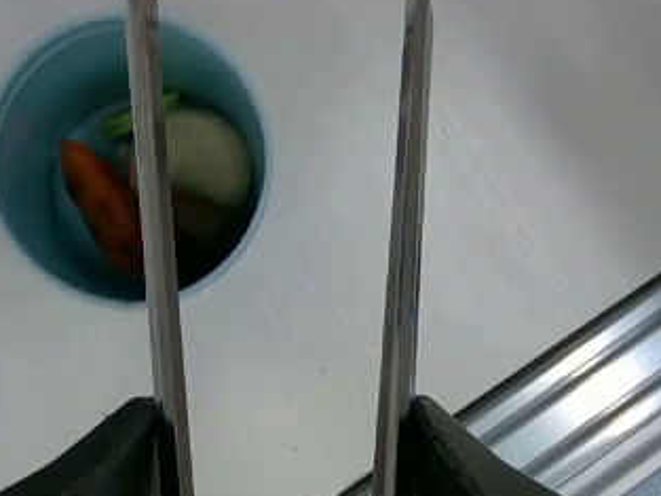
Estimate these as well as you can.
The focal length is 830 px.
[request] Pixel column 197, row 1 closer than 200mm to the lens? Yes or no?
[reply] No.
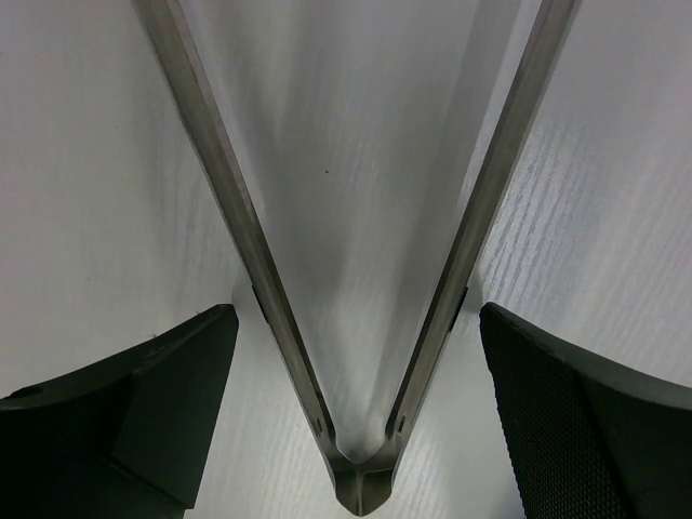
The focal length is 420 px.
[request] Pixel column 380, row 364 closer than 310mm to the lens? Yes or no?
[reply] Yes.
